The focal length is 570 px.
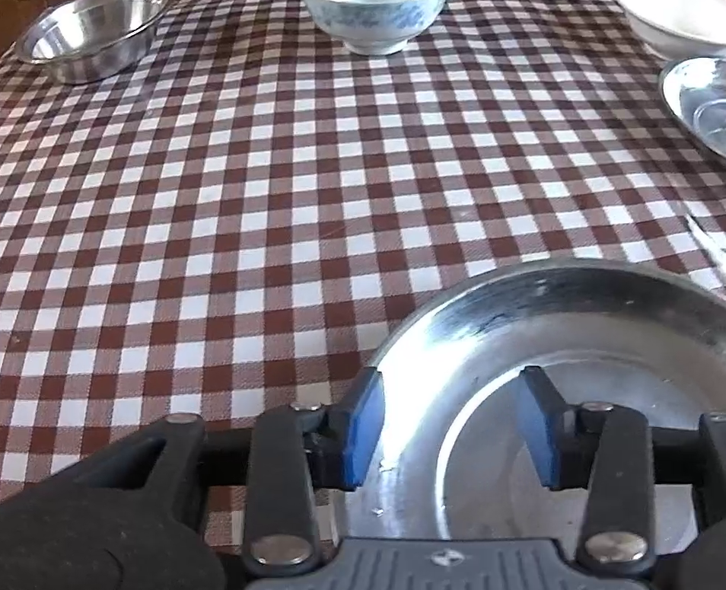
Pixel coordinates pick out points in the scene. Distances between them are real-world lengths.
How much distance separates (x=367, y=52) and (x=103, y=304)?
304mm

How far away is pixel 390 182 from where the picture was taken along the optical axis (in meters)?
0.349

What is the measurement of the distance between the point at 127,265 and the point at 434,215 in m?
0.185

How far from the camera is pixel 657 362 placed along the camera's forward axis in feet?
0.802

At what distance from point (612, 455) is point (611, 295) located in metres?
0.197

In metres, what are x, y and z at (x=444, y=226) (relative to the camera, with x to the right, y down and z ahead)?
(0.046, -0.039, 0.317)

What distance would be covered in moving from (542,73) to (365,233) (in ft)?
0.799

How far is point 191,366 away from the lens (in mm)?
271

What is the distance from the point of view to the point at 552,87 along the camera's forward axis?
42.4 cm

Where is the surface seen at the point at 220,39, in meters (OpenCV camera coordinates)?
(-0.145, -0.241, 0.496)

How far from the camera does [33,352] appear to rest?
0.911 ft

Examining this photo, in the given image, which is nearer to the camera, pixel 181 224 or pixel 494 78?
pixel 181 224

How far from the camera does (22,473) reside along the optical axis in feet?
0.760

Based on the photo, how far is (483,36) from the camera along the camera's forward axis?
0.484m

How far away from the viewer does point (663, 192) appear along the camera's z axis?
0.325 meters

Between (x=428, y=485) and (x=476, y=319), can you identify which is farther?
(x=476, y=319)

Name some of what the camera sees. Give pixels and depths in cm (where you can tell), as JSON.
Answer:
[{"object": "blue-patterned bowl", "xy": [374, 2]}, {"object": "steel bowl", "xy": [93, 33], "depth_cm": 49.4}, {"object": "white bowl", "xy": [683, 17], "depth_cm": 47.9}, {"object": "checked table", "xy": [272, 204], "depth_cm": 34.2}, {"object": "steel plate", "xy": [615, 371], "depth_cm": 24.7}]

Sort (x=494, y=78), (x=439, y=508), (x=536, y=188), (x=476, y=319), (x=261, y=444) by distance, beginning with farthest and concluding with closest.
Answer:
(x=494, y=78) → (x=536, y=188) → (x=476, y=319) → (x=439, y=508) → (x=261, y=444)
